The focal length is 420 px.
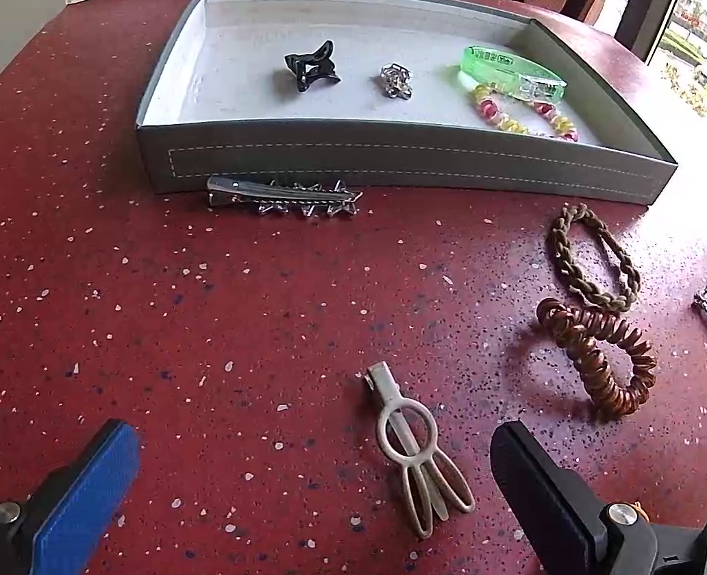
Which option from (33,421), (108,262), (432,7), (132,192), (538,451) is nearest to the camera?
(538,451)

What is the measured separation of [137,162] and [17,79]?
0.681 ft

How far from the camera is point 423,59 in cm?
26.7

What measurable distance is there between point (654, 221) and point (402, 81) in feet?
0.581

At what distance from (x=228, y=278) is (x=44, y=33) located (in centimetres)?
39.3

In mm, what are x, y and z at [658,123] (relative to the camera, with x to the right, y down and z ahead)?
(299, -159, 309)

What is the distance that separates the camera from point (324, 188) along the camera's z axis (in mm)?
180

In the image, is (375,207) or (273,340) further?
(375,207)

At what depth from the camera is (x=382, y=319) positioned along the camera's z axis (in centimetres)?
14.8

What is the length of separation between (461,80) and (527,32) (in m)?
0.139

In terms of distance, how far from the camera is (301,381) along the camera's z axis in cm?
13.1

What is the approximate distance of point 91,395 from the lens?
0.384ft

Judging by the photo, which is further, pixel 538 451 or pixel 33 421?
pixel 33 421

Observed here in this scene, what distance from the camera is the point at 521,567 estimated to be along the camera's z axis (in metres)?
0.104

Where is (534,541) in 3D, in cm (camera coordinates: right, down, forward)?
(4.3, 5.7, 7.7)

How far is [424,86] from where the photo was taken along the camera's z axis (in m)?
0.241

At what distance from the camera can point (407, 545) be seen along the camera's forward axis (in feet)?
0.348

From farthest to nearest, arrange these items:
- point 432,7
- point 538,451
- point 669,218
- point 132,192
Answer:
point 432,7 → point 669,218 → point 132,192 → point 538,451

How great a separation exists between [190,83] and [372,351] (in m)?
0.196

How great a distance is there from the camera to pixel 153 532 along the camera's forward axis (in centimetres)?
9.7

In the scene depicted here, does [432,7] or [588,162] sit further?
[432,7]

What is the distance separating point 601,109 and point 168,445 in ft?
1.076

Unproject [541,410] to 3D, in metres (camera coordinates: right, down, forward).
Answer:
(0.068, 0.043, 0.136)
